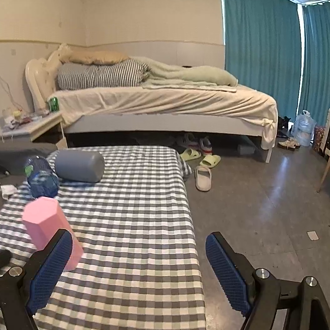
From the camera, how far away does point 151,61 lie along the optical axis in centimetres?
182.3

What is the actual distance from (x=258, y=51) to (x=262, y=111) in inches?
75.67

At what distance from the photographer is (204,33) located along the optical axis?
238.7 cm

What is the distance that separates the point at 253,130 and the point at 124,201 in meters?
1.45

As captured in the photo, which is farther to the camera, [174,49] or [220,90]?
[174,49]

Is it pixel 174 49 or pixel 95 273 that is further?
pixel 174 49

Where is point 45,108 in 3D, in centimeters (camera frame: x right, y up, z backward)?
(-102.0, 51.8, -140.8)

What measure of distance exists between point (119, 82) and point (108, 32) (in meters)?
1.59

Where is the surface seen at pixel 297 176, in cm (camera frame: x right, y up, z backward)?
(121.7, -7.6, -147.1)

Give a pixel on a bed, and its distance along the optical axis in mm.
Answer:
(155, 104), 1435 mm

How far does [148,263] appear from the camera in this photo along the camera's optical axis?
242 mm

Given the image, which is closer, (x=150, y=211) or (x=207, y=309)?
(x=150, y=211)

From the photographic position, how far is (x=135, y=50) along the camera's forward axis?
2.48 m

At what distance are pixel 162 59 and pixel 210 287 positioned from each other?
279.2 cm

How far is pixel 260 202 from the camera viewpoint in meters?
1.16

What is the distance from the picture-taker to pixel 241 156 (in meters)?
1.74

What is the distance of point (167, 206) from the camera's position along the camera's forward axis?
0.35 meters

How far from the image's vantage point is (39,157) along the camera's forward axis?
37.9 cm
